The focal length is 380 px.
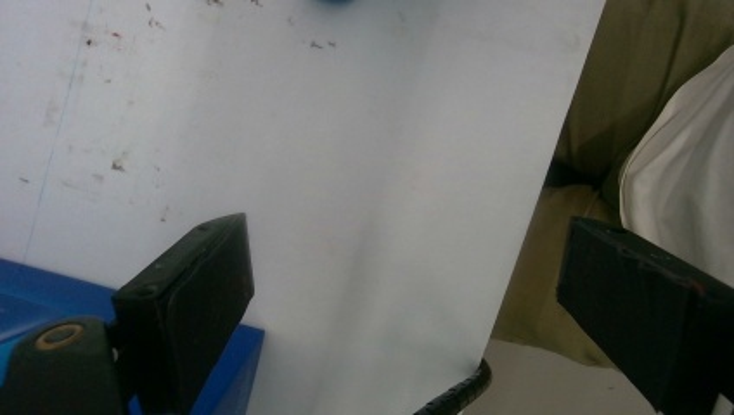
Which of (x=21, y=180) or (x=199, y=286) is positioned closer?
(x=199, y=286)

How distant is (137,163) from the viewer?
0.763ft

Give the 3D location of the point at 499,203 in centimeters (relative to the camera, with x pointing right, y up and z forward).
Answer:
(8.4, 0.3, 24.0)

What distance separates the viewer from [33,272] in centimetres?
22.9

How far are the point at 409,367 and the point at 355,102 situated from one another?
174mm

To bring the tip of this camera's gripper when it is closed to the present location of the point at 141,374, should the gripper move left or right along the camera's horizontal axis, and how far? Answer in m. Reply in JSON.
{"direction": "left", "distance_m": 0.047}

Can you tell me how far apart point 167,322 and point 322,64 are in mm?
201

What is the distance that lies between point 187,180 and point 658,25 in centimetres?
39.7

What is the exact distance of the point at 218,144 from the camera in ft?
0.764

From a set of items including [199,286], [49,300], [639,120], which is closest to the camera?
[199,286]

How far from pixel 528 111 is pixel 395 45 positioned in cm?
9.3

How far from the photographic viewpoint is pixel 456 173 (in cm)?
23.8

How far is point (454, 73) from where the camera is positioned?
0.234 metres

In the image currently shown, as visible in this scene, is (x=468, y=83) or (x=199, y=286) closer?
(x=199, y=286)

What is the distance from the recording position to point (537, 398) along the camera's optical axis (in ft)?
2.511

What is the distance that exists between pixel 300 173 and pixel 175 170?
3.06 inches

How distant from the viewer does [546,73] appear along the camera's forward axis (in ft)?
0.771

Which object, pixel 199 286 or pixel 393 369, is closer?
pixel 199 286

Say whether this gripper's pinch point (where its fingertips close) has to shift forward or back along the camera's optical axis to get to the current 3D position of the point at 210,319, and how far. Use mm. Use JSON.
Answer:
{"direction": "back", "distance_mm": 39}

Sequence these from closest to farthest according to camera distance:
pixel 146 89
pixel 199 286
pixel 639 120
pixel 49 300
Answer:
pixel 199 286 → pixel 49 300 → pixel 146 89 → pixel 639 120

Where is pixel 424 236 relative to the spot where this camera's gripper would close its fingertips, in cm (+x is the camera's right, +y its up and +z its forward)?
(2.7, -1.0, 12.7)

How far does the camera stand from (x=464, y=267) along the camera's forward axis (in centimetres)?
24.2

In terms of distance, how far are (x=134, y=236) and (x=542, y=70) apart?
10.93 inches

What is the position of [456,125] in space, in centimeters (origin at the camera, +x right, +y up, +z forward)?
(5.6, 5.2, 23.6)

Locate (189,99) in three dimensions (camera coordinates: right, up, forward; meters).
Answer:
(-0.110, 0.067, 0.231)

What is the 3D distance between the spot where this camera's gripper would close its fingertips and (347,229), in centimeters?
12.7

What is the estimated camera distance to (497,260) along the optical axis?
0.795ft
